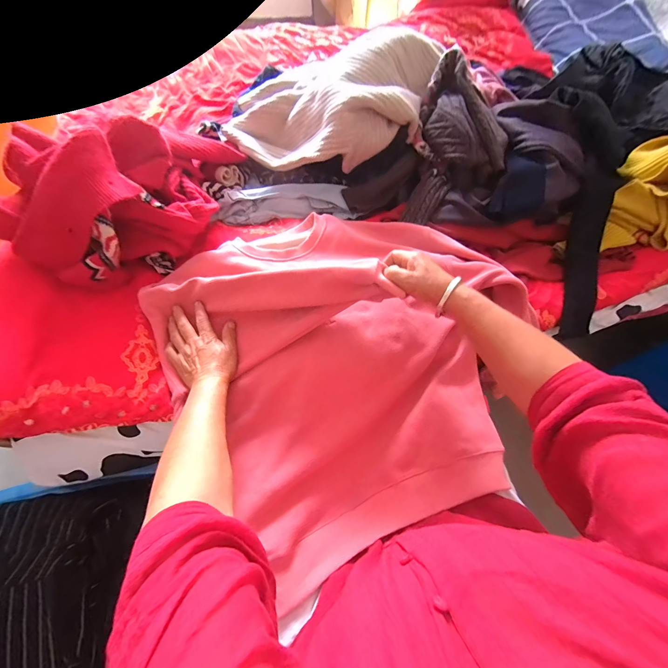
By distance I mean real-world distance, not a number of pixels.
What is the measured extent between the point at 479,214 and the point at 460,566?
573 millimetres

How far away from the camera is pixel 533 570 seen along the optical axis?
0.724ft

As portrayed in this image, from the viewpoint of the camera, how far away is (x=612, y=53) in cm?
68.3

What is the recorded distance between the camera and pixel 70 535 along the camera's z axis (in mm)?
456

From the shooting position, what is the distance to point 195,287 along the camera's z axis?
18.66 inches

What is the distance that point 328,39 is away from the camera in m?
1.002

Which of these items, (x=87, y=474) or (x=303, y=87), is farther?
(x=303, y=87)

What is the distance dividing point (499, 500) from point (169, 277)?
2.127ft

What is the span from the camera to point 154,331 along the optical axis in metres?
0.484

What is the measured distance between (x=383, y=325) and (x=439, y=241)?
19.5 centimetres

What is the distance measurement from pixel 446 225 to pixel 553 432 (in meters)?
0.440

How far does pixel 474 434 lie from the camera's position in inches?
18.20

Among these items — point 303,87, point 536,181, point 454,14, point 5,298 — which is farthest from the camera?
point 454,14

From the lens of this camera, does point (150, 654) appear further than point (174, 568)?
No

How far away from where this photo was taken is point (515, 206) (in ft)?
1.862

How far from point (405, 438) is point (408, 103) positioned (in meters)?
0.637

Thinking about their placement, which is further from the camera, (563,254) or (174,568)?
(563,254)

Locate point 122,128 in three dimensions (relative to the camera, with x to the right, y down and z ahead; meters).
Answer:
(-0.327, -0.317, 0.446)

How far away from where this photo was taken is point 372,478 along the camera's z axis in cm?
45.2

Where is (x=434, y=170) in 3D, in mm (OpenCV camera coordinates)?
(214, -346, 613)

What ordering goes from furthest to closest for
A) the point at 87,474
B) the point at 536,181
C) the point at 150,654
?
the point at 536,181 → the point at 87,474 → the point at 150,654

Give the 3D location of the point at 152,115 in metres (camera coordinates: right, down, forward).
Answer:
(-0.511, -0.616, 0.814)

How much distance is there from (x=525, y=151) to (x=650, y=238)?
0.322 m
